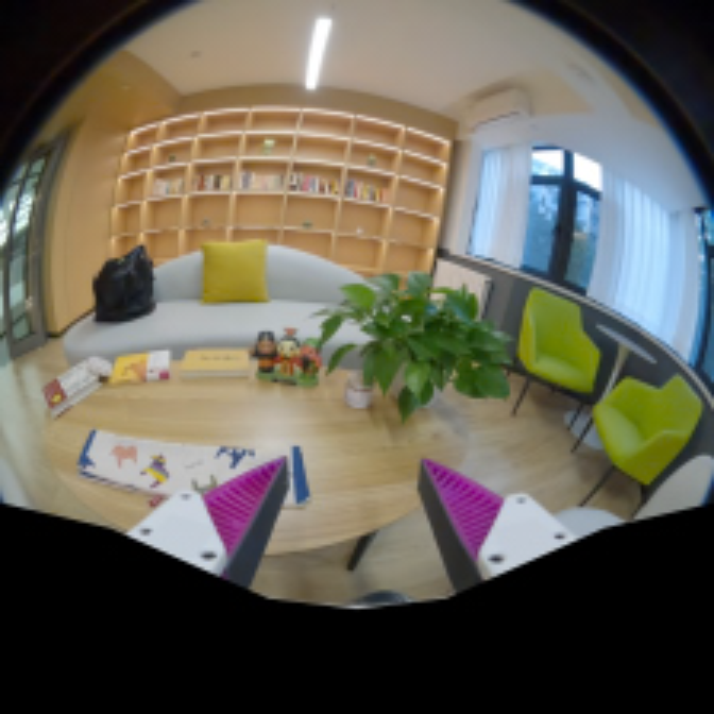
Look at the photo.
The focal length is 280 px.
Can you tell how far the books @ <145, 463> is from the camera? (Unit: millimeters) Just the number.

376

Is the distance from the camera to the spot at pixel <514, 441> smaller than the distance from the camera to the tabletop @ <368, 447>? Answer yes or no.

No

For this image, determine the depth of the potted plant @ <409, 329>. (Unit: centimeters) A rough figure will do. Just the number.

57

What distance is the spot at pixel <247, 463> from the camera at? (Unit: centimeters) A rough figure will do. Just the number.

46

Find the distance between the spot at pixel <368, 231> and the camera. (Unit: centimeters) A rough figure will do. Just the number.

300

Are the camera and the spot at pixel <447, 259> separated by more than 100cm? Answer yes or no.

Yes

